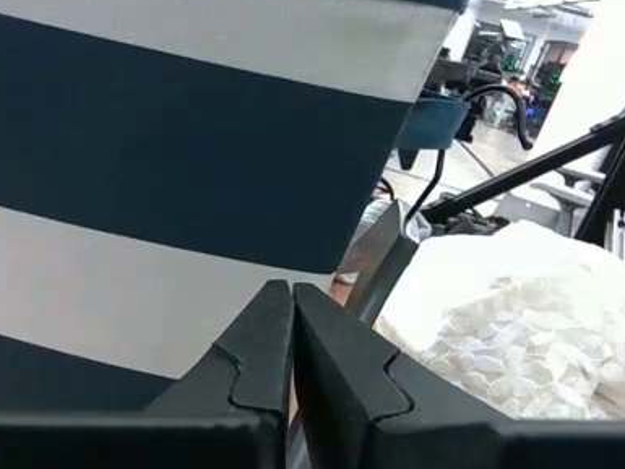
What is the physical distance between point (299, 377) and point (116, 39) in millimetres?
116

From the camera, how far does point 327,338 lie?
0.262ft

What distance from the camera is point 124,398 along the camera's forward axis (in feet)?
0.796

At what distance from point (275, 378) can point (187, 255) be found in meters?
0.138

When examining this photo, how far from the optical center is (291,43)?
157 millimetres

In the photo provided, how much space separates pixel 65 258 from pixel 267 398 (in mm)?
164

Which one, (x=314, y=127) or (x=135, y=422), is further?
(x=314, y=127)

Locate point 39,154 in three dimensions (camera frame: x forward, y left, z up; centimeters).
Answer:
(17.1, 9.5, 2.8)

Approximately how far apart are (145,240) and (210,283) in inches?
1.20

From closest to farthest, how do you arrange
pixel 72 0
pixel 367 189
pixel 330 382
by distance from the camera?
1. pixel 330 382
2. pixel 72 0
3. pixel 367 189

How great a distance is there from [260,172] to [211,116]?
1.01 inches

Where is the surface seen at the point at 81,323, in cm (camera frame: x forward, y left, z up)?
(21.6, 9.9, -3.9)

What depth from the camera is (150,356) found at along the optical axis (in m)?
0.227

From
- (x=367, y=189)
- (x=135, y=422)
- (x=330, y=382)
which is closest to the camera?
(x=135, y=422)

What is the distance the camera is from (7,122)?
0.164 meters

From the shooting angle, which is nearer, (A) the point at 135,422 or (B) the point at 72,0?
(A) the point at 135,422

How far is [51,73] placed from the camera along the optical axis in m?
0.155

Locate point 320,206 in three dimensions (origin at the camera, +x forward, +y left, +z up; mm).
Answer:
(187, -2, 10)

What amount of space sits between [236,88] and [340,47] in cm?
3.4

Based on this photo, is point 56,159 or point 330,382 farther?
point 56,159

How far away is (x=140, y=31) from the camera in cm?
15.0

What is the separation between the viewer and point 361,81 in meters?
0.164

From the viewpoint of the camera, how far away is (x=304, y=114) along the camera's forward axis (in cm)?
16.9
